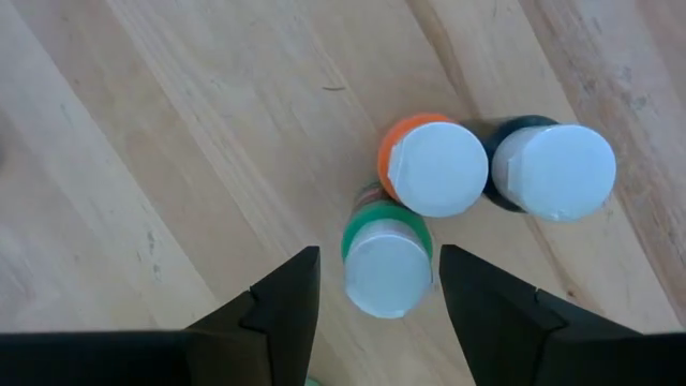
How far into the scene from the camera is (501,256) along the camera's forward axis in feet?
0.645

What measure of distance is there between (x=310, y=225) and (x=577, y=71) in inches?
6.36

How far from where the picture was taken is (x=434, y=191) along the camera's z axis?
0.094m

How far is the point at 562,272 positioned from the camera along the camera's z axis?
0.640 ft

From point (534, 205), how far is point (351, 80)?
0.121 metres

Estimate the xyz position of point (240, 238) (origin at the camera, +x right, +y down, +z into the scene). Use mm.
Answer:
(-64, 25, 210)

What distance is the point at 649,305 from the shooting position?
0.194 meters

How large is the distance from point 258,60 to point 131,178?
10.6 cm

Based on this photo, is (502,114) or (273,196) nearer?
(502,114)

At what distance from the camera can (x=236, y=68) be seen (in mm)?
188

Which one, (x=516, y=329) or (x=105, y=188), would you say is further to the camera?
(x=105, y=188)

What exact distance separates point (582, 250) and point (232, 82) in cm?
21.5

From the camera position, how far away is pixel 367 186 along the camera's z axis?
7.62 inches

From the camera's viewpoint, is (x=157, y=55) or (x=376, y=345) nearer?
(x=157, y=55)

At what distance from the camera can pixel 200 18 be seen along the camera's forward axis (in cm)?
18.5

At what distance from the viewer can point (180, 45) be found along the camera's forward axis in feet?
0.619

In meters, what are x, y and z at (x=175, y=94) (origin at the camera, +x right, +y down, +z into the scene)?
(-0.096, -0.057, 0.195)
